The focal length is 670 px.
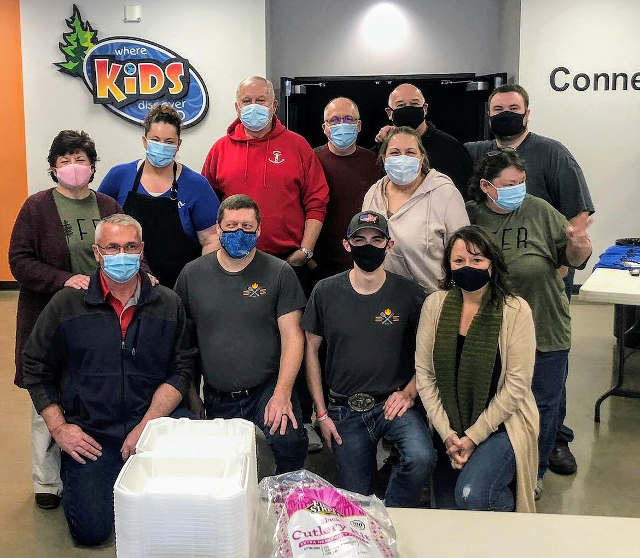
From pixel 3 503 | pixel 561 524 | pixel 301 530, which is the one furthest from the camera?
pixel 3 503

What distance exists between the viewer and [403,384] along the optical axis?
8.78 feet

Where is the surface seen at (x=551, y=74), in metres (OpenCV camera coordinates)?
(2.38, -2.10, 6.89)

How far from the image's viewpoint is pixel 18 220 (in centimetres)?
283

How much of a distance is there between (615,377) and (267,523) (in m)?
4.03

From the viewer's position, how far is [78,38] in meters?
7.02

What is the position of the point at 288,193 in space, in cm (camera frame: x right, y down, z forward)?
(-16, -42, 331)

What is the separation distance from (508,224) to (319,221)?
100 centimetres

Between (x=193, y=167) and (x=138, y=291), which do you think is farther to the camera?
(x=193, y=167)

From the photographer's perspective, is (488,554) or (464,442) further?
(464,442)

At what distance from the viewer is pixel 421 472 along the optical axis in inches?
98.0

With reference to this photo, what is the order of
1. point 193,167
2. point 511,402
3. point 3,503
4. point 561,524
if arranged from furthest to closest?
point 193,167 > point 3,503 > point 511,402 > point 561,524

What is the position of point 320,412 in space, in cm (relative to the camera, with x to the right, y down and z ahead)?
(0, 53, 268)

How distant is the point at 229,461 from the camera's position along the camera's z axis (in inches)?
42.6

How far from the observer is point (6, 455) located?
11.2ft

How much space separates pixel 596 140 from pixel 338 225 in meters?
4.64

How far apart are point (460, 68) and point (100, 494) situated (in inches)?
259

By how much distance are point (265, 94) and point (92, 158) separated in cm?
89

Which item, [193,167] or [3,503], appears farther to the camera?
[193,167]

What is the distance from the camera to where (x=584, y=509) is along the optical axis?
2924 millimetres

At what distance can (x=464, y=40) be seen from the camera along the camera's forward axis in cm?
768

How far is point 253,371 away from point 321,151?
1.35 metres

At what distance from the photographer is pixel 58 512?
2896 mm
